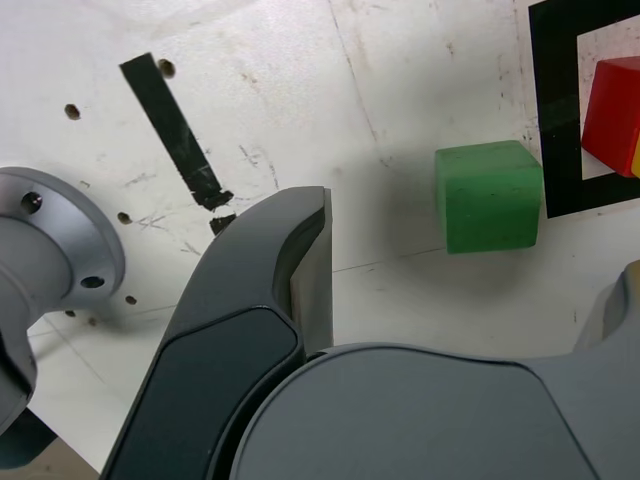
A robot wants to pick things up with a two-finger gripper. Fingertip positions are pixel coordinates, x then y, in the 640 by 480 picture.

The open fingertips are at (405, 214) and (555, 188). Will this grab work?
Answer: Yes

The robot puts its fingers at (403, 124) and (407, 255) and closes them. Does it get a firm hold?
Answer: No

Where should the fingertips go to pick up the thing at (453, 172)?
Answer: [[411, 156], [550, 191]]

